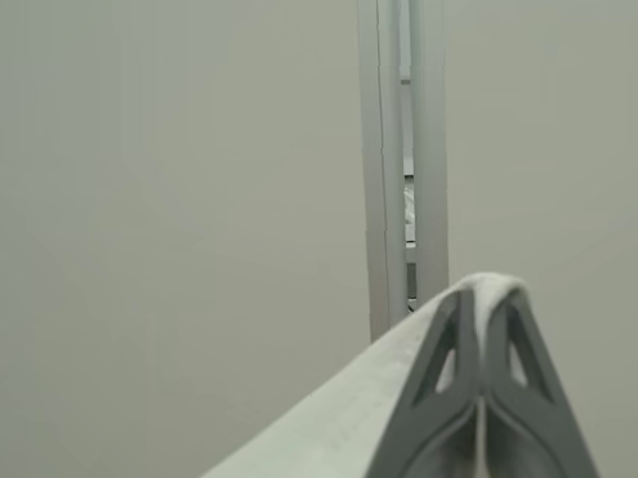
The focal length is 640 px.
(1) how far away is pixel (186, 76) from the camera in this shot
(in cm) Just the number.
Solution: 66.2
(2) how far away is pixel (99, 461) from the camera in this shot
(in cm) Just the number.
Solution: 72.3
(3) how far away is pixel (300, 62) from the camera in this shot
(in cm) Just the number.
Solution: 62.8
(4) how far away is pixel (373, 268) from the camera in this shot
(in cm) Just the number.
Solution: 63.2
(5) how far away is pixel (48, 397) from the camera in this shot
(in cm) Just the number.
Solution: 73.2
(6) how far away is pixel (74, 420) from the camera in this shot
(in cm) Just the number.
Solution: 72.7
